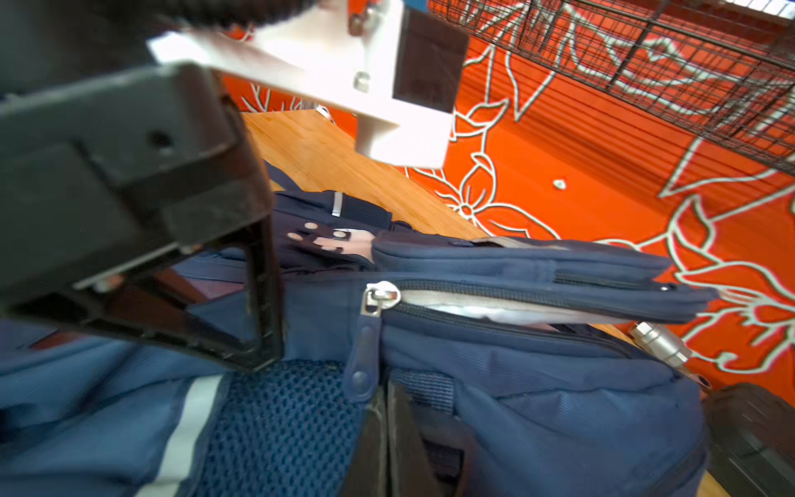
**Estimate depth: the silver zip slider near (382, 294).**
133 millimeters

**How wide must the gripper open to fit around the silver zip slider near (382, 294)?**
18 millimeters

